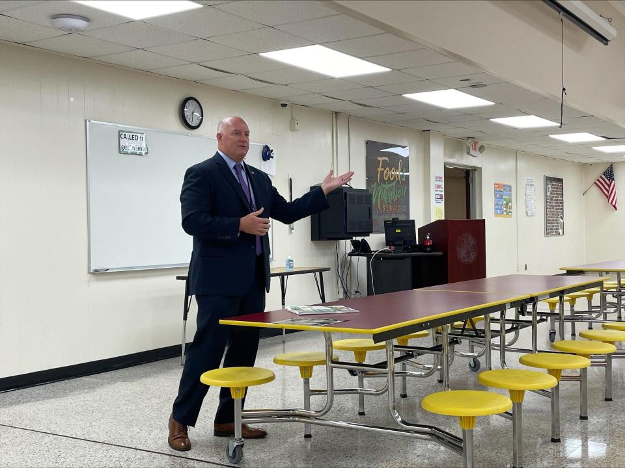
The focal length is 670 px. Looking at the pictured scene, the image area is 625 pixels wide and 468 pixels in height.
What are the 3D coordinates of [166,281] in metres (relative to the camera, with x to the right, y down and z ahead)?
(-1.28, 0.41, 5.90)

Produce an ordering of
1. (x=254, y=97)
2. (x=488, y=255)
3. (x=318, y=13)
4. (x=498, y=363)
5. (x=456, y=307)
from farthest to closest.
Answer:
(x=488, y=255) → (x=254, y=97) → (x=498, y=363) → (x=318, y=13) → (x=456, y=307)

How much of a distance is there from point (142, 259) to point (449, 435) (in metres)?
3.59

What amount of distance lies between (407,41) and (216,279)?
2.66 m

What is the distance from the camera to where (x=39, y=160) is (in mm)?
4930

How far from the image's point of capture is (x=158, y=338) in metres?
5.80

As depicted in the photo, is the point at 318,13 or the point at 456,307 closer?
the point at 456,307

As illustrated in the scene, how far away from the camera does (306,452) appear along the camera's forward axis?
3131 mm

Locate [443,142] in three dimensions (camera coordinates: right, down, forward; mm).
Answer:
(1938, -1361, 9914)

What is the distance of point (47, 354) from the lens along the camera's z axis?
4949 millimetres

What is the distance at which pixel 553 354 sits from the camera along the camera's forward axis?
136 inches

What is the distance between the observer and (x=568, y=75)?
6.91 m

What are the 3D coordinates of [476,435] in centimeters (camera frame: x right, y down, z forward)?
(82, 101, 337)

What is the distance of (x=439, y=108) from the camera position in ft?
25.2

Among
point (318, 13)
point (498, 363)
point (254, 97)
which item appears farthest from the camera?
point (254, 97)

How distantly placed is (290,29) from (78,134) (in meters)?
1.87

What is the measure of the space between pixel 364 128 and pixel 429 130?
1414mm

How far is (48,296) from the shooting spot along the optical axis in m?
4.98

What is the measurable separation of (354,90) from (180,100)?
5.61ft

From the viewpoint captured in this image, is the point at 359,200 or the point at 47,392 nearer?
the point at 47,392

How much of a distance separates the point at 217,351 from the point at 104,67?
3172 mm

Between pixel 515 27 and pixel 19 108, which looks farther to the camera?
pixel 515 27

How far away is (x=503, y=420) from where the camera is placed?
361 centimetres
